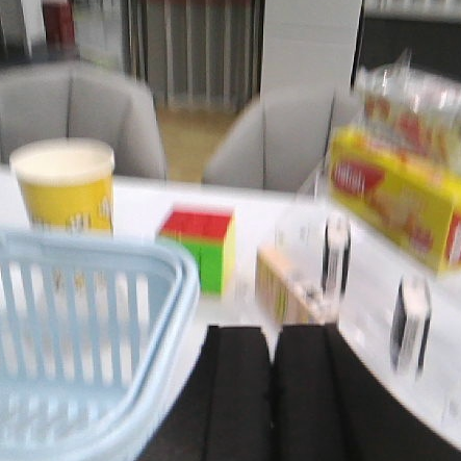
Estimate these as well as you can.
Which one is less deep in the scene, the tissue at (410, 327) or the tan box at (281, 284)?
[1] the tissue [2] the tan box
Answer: 1
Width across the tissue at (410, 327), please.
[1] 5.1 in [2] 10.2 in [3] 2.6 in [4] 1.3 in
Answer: 4
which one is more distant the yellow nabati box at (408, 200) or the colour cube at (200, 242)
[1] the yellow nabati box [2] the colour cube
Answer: 2
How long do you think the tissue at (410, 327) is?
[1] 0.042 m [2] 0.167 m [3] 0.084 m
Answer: 3
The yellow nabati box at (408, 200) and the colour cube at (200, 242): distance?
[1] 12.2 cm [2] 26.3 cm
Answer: 2
